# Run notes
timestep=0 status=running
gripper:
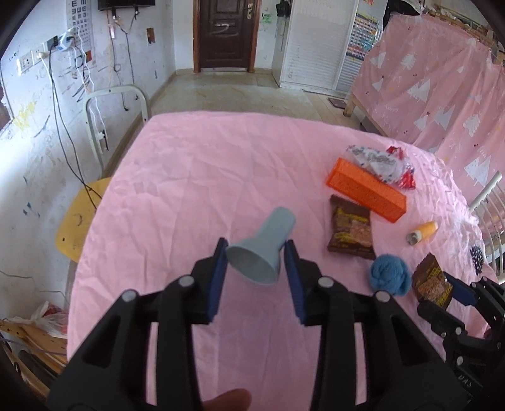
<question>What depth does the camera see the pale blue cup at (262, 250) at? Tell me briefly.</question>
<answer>9.7cm, roughly.</answer>
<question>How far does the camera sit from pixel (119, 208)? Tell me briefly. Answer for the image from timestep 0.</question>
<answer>14.7cm.</answer>
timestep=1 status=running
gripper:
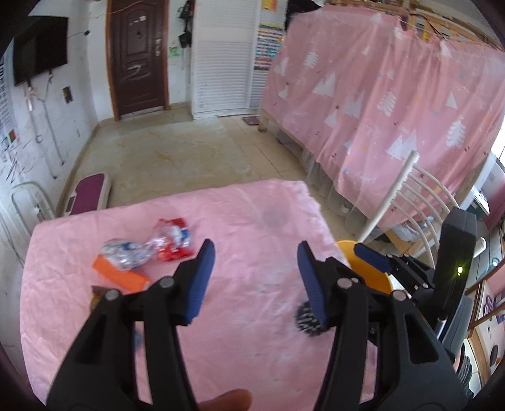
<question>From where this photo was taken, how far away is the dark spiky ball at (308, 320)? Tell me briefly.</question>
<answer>19.1cm.</answer>
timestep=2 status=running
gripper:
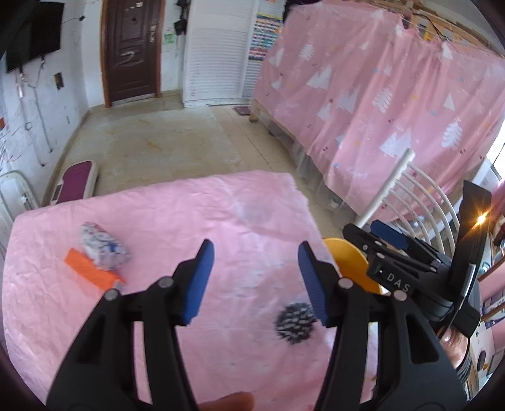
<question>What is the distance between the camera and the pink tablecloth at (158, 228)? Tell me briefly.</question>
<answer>Roughly 23.2cm.</answer>
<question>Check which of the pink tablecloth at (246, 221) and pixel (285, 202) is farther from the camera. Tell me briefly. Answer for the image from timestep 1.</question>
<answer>Pixel (285, 202) is more distant.</answer>
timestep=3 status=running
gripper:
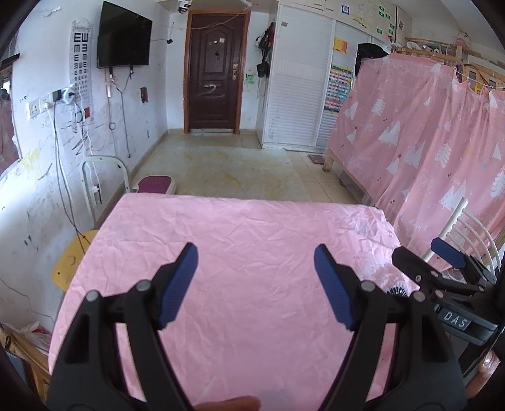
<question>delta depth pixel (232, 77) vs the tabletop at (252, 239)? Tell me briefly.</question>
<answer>Depth difference is 216.8cm.</answer>
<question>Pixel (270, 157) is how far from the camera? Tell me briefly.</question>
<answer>That's 236.5cm.</answer>
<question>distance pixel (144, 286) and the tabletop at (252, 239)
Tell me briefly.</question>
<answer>About 24.1cm, straight-line.</answer>
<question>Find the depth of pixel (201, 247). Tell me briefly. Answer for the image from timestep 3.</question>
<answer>It's roughly 27.7cm from the lens.</answer>
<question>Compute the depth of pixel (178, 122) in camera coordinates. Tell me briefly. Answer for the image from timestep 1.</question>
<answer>Depth: 216.3cm.</answer>
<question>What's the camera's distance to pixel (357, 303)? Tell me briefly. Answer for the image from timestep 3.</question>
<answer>About 6.4cm from the camera.</answer>
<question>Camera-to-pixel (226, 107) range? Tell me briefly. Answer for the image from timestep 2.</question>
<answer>Roughly 227.0cm.</answer>
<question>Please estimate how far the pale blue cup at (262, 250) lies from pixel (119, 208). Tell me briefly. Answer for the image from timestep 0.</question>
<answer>~13.7cm</answer>
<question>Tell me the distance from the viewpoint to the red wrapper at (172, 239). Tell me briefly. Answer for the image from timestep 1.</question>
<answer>I'd say 23.0cm.</answer>
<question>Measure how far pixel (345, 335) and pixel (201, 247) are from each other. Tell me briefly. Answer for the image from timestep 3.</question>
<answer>I get 23.5cm.</answer>
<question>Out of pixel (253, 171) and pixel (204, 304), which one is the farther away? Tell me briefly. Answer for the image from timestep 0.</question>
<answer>Farther: pixel (253, 171)</answer>
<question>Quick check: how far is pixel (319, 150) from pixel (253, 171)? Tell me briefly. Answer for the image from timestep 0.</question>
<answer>About 9.3cm, straight-line.</answer>
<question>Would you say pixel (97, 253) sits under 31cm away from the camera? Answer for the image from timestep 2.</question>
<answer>Yep</answer>
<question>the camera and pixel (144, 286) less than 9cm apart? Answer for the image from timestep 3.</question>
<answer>Yep</answer>
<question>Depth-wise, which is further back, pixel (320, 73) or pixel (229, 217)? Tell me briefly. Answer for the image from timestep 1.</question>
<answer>Pixel (320, 73), by depth.</answer>
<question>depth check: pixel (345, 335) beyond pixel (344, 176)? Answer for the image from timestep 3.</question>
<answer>Nope</answer>
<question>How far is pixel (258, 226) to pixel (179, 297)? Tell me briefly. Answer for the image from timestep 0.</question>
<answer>I'd say 9.4cm.</answer>
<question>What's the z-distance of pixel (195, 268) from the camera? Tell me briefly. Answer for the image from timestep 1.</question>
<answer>Roughly 8.9cm.</answer>
